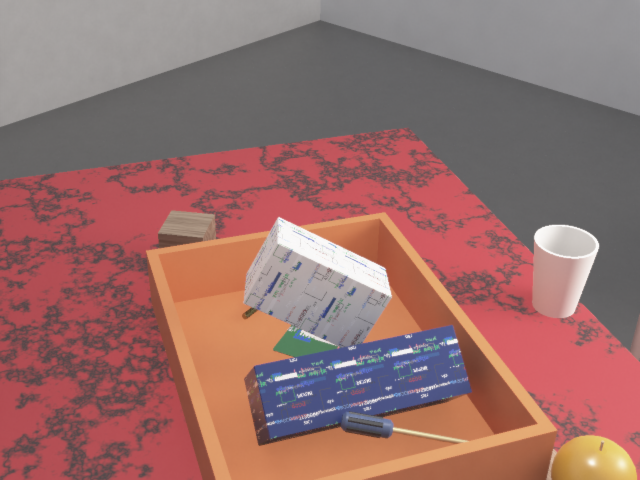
**Question:** Camera-to-screwdriver at (x=383, y=428) range?
**Answer:** 776 mm

**Question:** Compute the depth of the point at (x=347, y=37) in camera coordinates.
**Answer:** 4542 mm

**Question:** How far away from the viewer does the point at (x=366, y=223) sit?
**Answer:** 1063 mm

**Question:** Work out how far the cup at (x=560, y=271) is from the camera's viewpoint.
**Answer:** 979 mm

**Question:** Looking at this photo, what's the depth of the box at (x=355, y=383)?
**Answer:** 806 mm

